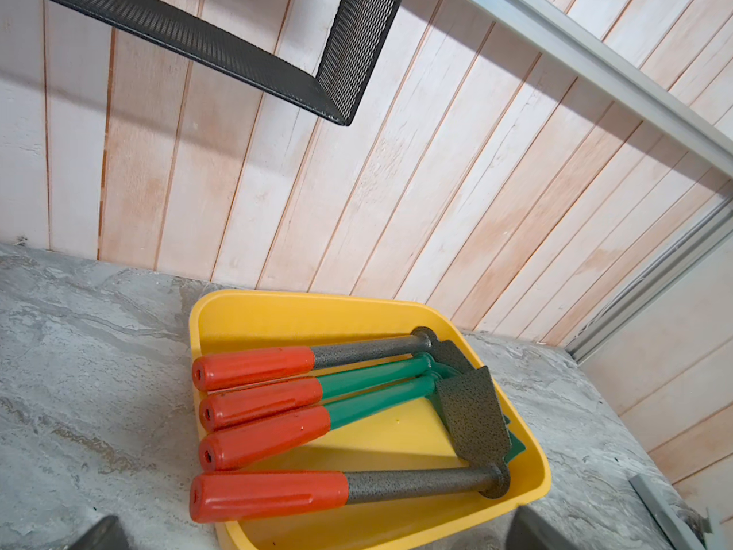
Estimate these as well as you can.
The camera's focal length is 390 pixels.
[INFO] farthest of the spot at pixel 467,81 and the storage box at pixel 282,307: The spot at pixel 467,81
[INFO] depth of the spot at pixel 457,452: 45.0 centimetres
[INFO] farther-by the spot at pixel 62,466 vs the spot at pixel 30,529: 3.4 centimetres
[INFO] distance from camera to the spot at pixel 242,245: 48.7 centimetres
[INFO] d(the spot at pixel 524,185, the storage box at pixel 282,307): 38.3 centimetres
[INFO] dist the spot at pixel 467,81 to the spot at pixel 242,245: 31.9 centimetres
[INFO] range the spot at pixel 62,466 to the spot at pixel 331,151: 38.4 centimetres
